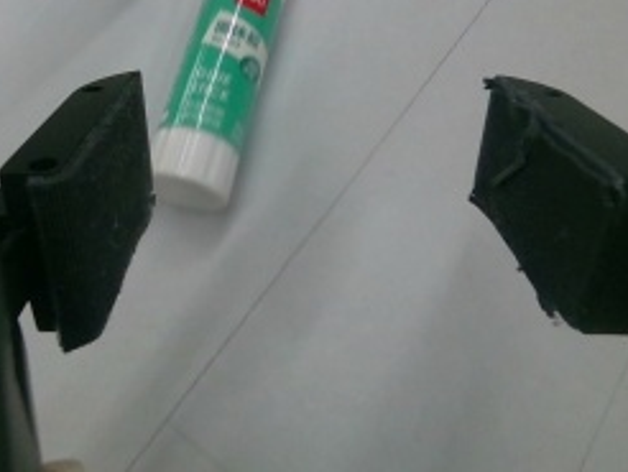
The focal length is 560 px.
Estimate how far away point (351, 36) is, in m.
0.194
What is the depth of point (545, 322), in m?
0.157
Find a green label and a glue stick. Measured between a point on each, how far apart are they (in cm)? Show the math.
Green label: at (213, 98), depth: about 15.3 cm
Glue stick: at (200, 133), depth: about 14.9 cm
Gap across the image: about 1.1 cm
Depth gap = 15.3 - 14.9 = 0.4 cm
Distance = sqrt(gap across the image^2 + depth gap^2) = sqrt(1.1^2 + 0.4^2) = 1.2 cm
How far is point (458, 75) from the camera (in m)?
0.190
